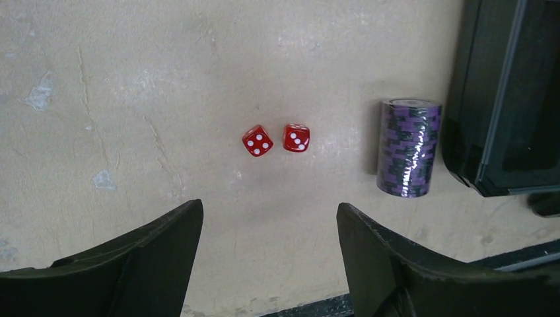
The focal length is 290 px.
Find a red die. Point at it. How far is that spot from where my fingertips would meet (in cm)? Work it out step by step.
Where the fingertips would meet: at (269, 207), depth ≈ 14.8 cm
Red die: at (257, 141), depth ≈ 20.3 cm
Forward = object depth − fingertip depth = 20.3 − 14.8 = 5.5 cm
Right of the fingertips ≈ -1.1 cm
Down from the fingertips ≈ -3.7 cm
Straight-line distance = √(forward² + right² + down²) = √(5.5² + (-1.1)² + (-3.7)²) = 6.7 cm
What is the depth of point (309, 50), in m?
0.20
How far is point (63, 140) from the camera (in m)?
0.20
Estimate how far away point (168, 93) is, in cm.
20.1
